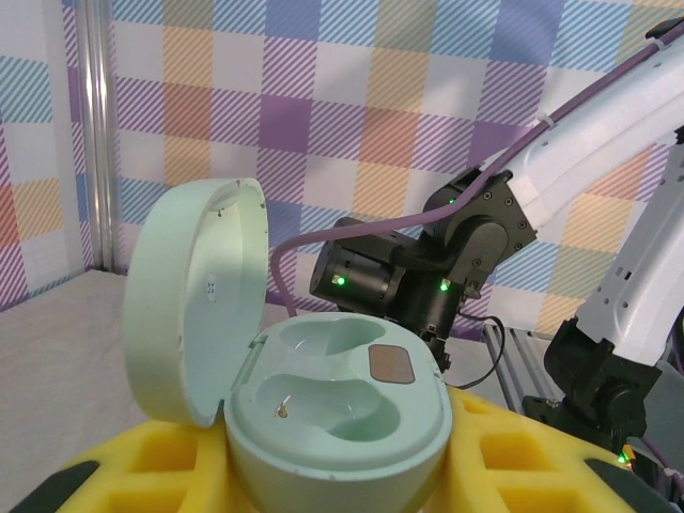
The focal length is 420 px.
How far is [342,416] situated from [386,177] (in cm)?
66.3

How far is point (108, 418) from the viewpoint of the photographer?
0.427 m

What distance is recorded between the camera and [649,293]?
0.354 meters

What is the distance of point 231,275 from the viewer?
90 millimetres

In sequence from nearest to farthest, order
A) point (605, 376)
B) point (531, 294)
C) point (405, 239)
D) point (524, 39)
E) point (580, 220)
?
point (405, 239)
point (605, 376)
point (524, 39)
point (580, 220)
point (531, 294)

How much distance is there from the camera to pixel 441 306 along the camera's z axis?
0.335 m

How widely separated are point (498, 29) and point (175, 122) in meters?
0.548

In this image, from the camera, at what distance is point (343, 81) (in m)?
0.673

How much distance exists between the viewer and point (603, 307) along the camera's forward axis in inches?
15.22

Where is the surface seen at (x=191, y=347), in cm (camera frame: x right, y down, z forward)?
(-2.3, 1.5, 6.8)

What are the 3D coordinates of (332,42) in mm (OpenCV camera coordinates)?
(-5, -340, 658)

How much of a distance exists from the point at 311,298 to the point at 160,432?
2.393 ft

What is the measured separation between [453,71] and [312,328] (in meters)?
0.654

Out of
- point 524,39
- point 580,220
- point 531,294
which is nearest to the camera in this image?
point 524,39

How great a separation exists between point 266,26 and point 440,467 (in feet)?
2.413

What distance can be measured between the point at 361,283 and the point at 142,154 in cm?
61.4

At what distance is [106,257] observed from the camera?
0.814 m

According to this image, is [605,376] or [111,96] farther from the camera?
[111,96]

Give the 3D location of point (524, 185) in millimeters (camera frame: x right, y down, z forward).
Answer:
(139, -53, 308)

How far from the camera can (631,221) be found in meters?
0.661

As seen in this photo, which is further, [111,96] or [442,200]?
[111,96]

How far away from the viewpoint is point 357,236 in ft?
1.076
